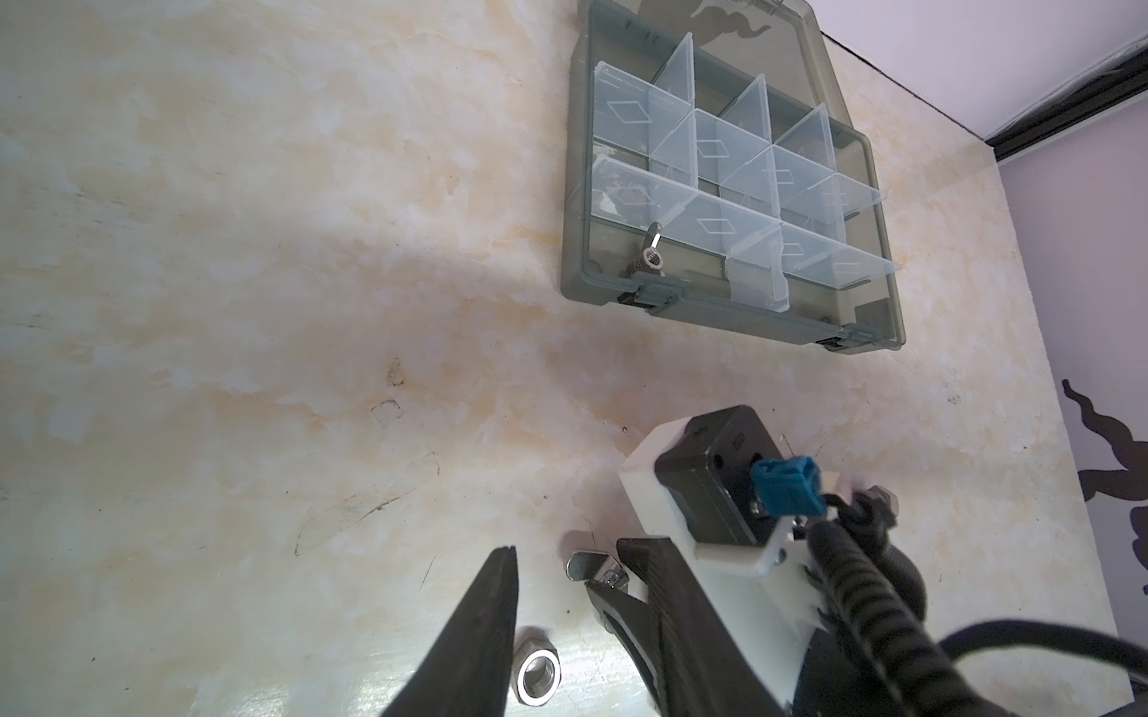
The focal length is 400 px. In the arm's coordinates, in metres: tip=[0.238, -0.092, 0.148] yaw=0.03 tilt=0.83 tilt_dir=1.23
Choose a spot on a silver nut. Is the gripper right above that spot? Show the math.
Silver nut: pixel (536, 668)
Spot straight below the gripper: (476, 516)
Error right in the image ~ 0.035 m
Error up in the image ~ -0.070 m
Image right, in the arm's axes = (cos(yaw), sin(yaw)) = (cos(0.03), sin(0.03)) = (1.000, 0.030)
Image up, in the arm's axes = (-sin(yaw), cos(yaw)) = (-0.030, 1.000)
Move = error right * image right + error up * image up = 0.035 * (1.000, 0.030) + (-0.070) * (-0.030, 1.000) = (0.037, -0.069) m
Goal = tip + move = (0.238, -0.092) + (0.037, -0.069) = (0.275, -0.161) m
Length of the move = sqrt(0.037**2 + (-0.069)**2) = 0.078 m
Lined up (within 0.02 m)? 0.078 >= 0.02, so no
